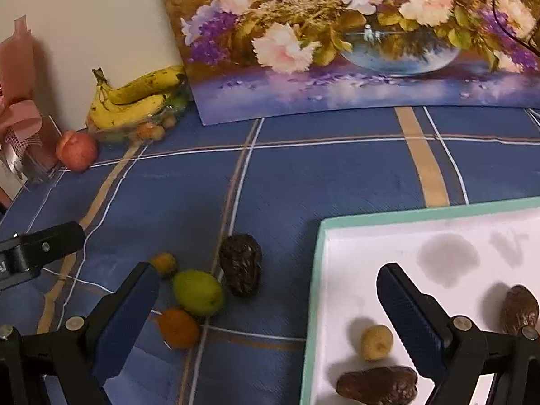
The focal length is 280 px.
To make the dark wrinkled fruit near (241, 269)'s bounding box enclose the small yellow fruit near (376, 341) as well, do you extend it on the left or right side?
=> right
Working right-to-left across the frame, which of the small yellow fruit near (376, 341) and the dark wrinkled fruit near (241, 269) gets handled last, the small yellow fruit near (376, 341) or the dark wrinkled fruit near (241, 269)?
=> the dark wrinkled fruit
